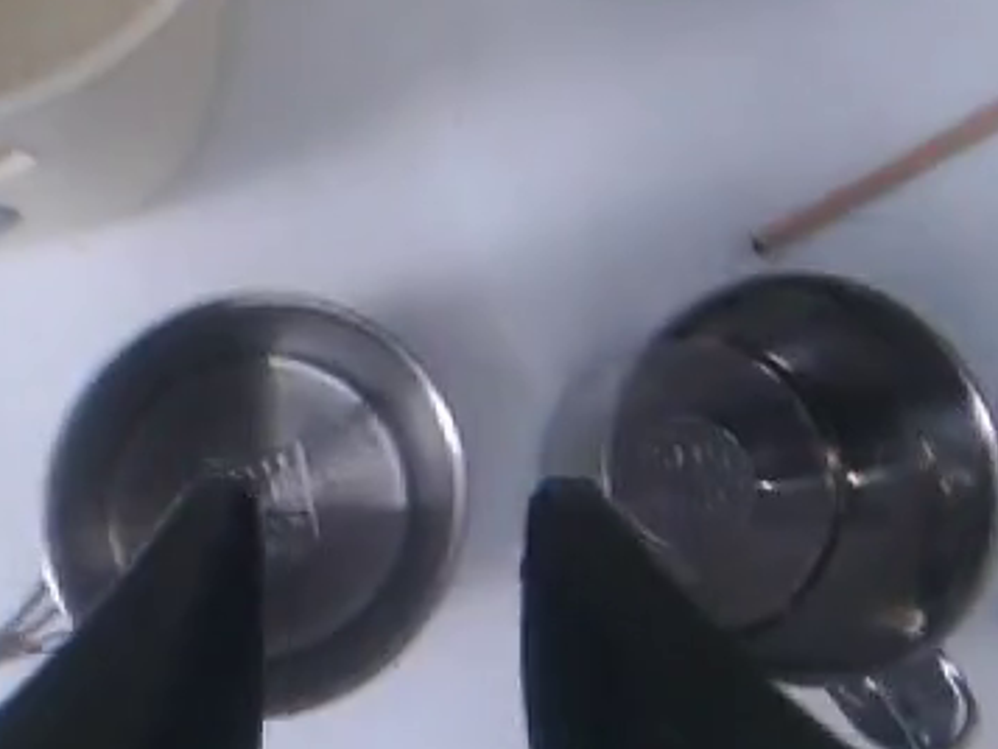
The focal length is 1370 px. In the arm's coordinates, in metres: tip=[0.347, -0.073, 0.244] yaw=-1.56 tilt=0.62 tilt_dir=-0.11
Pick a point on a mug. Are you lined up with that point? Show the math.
Mug: pixel (325, 445)
Spot straight below the gripper: (301, 574)
Offset right in the picture ≈ 0.005 m
Offset up in the picture ≈ 0.032 m
Picture right, in the arm's axes = (cos(yaw), sin(yaw)) = (cos(-1.56), sin(-1.56)) = (0.011, -1.000)
Picture up, in the arm's axes = (-sin(yaw), cos(yaw)) = (1.000, 0.011)
Move = offset right · picture right + offset up · picture up = 0.005 · (0.011, -1.000) + 0.032 · (1.000, 0.011) = (0.032, -0.005) m
Target = tip + move = (0.347, -0.073) + (0.032, -0.005) = (0.379, -0.078) m
Length of the move = √(0.032² + (-0.005)²) = 0.032 m
Lined up (within 0.02 m)? 0.032 ≥ 0.02, so no
